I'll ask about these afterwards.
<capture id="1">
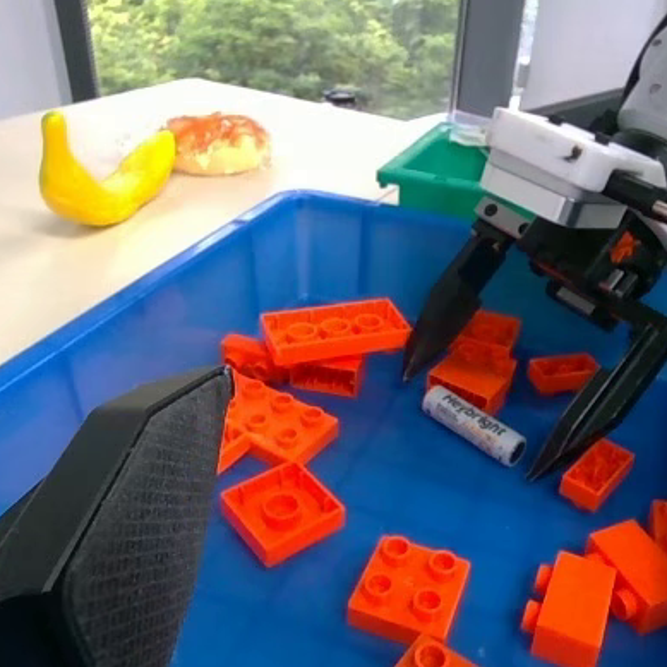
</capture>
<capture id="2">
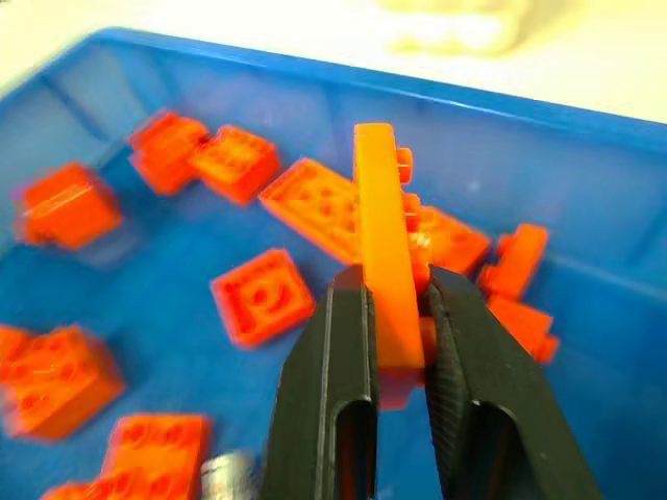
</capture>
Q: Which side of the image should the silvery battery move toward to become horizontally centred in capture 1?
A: left
